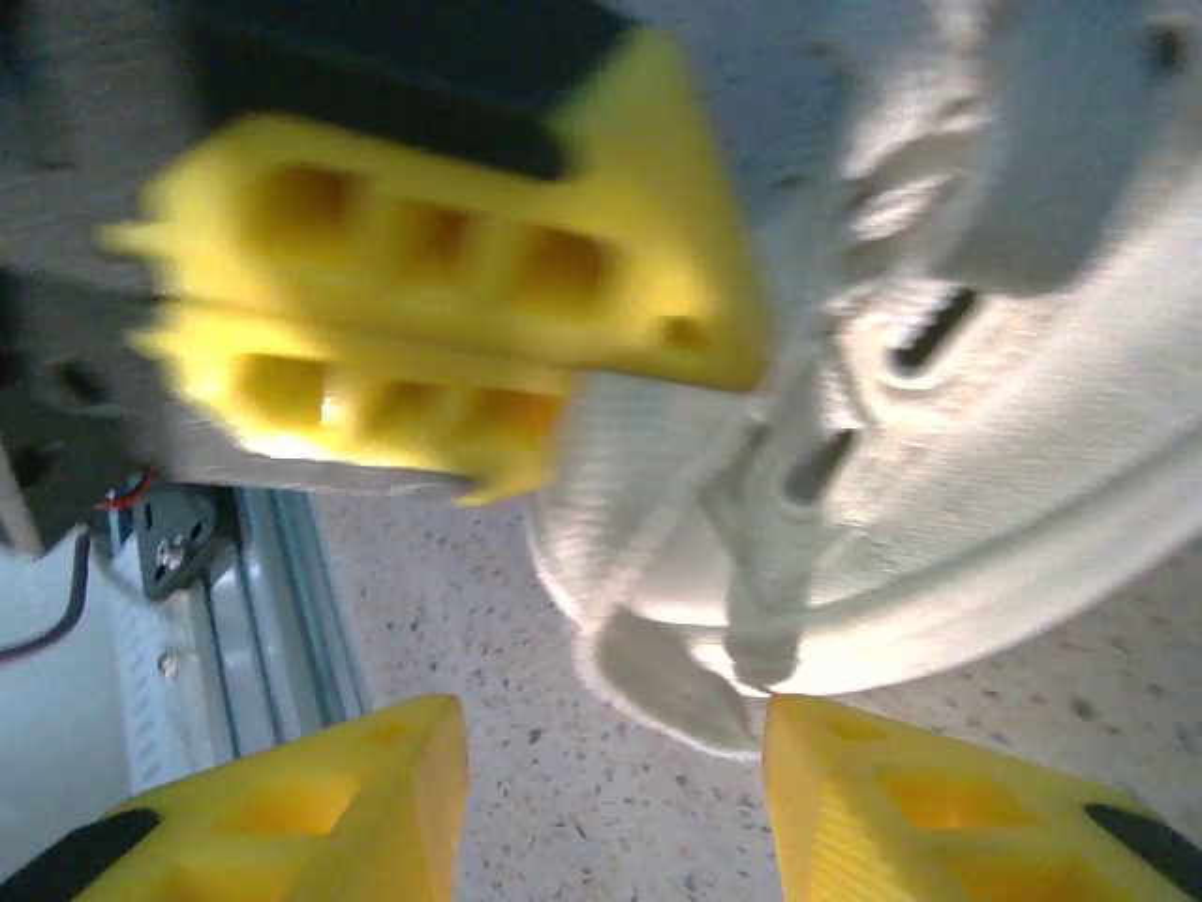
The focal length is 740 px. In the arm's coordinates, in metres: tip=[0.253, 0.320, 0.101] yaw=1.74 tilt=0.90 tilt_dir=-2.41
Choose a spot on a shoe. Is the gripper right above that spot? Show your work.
Shoe: at (966, 451)
Going straight down, the gripper lands at: (838, 695)
Offset right in the image ≈ 0.039 m
Offset up in the image ≈ 0.039 m
Image right, in the arm's axes = (cos(yaw), sin(yaw)) = (cos(1.74), sin(1.74)) = (-0.168, 0.986)
Image up, in the arm's axes = (-sin(yaw), cos(yaw)) = (-0.986, -0.168)
Move = offset right × image right + offset up × image up = 0.039 × (-0.168, 0.986) + 0.039 × (-0.986, -0.168) = (-0.045, 0.032) m
Goal = tip + move = (0.253, 0.320) + (-0.045, 0.032) = (0.208, 0.352) m
Length of the move = √((-0.045)² + 0.032²) = 0.055 m
Lined up (within 0.02 m)? 0.055 ≥ 0.02, so no
